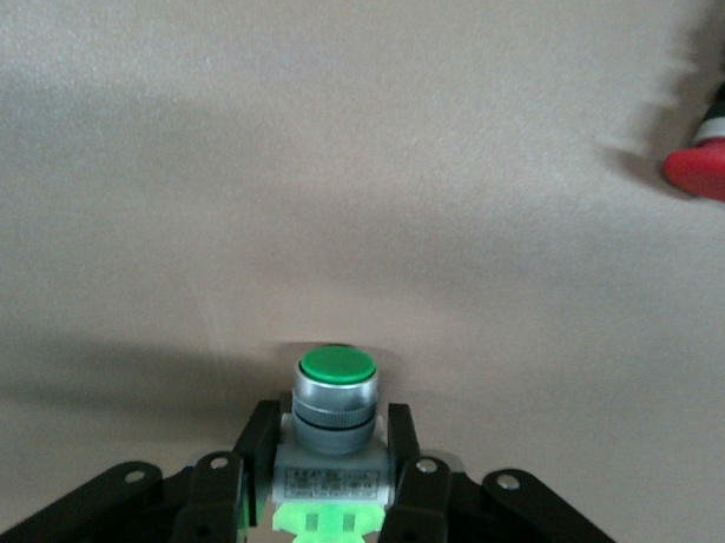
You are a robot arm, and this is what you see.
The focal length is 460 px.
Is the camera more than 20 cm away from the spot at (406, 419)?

No.

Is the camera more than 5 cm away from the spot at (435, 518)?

Yes.

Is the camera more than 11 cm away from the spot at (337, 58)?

Yes.

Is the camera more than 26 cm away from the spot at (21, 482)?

No.

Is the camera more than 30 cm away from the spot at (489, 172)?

No.

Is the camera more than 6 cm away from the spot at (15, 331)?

Yes.

